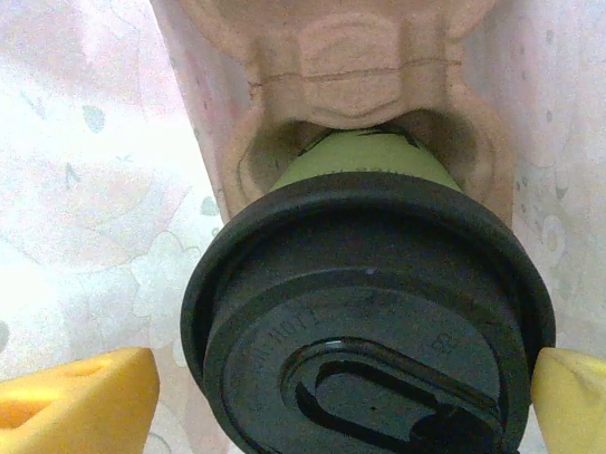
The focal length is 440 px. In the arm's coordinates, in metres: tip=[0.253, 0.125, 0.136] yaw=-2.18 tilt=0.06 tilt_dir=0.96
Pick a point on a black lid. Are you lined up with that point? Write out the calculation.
Black lid: pixel (367, 322)
Where the gripper would land: (345, 370)
Error right in the picture ≈ 0.004 m
Error up in the picture ≈ 0.016 m
Picture right, in the arm's axes = (cos(yaw), sin(yaw)) = (cos(-2.18), sin(-2.18)) = (-0.572, -0.820)
Picture up, in the arm's axes = (-sin(yaw), cos(yaw)) = (0.820, -0.572)
Move = error right × picture right + error up × picture up = 0.004 × (-0.572, -0.820) + 0.016 × (0.820, -0.572) = (0.011, -0.012) m
New position = tip + move = (0.253, 0.125) + (0.011, -0.012) = (0.264, 0.113) m
Length of the move = √(0.011² + (-0.012)²) = 0.016 m
Lined up (within 0.02 m)? 0.016 < 0.02, so yes
